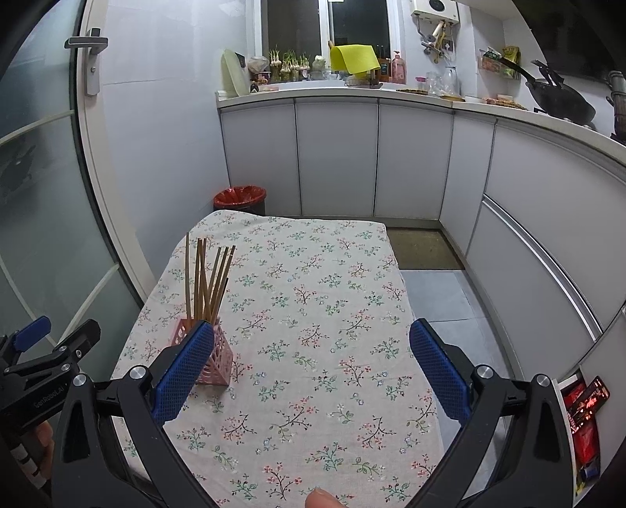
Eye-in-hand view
the surface at [196, 439]–the surface at [491, 150] distance - 46.0 inches
measured depth of the surface at [172, 155] - 29.0 inches
nearest pick (the surface at [491, 150], the surface at [461, 393]) - the surface at [461, 393]
the surface at [196, 439] depth estimate - 10.0 inches
est. distance the surface at [370, 451] to the surface at [461, 393] - 11.4 inches
the surface at [306, 320] depth - 18.2 inches
3D distance between the surface at [414, 144] and the surface at [306, 320] - 40.8 inches
